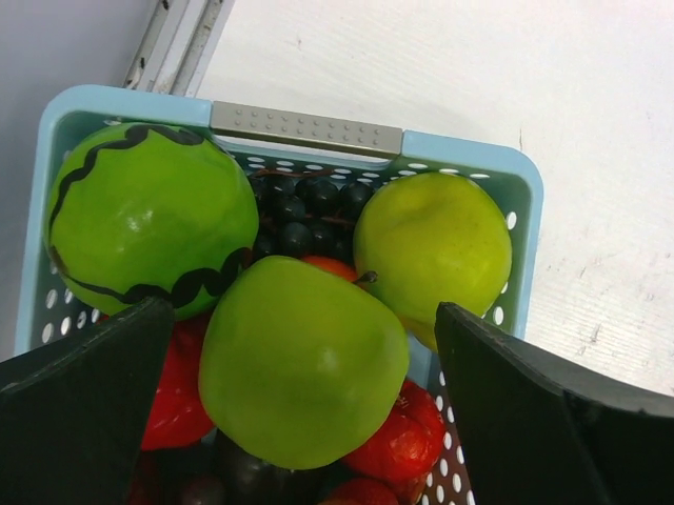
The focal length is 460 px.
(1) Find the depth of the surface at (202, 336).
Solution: 20.2cm.
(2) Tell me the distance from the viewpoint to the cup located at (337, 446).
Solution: I can't spot any cup.
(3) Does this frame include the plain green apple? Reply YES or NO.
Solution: YES.
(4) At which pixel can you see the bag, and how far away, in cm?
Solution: I can't see the bag here.
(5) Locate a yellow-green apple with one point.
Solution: (432, 241)
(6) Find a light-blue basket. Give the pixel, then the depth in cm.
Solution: (304, 127), 18.6cm
